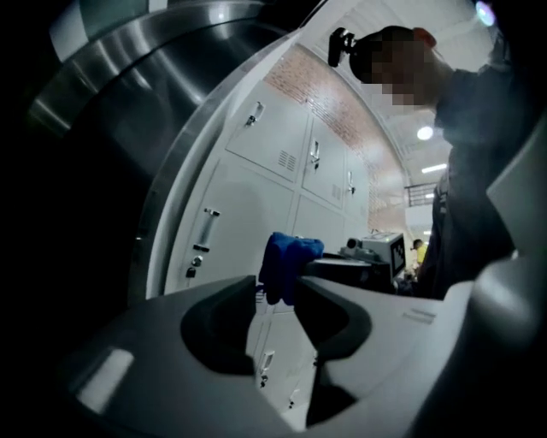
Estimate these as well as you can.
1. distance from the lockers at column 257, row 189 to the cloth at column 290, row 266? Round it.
around 11 in
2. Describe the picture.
A fisheye view shows a gripper's dark jaws at a blue cloth, with pale lockers behind, a curved shiny metal rim on the left and a person in dark clothing on the right.
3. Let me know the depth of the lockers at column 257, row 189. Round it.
around 14 in
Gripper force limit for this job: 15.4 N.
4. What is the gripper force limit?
15.4 N
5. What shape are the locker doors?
The locker doors are rectangular.
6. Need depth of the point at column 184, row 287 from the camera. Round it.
around 10 in
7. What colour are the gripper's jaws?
Black
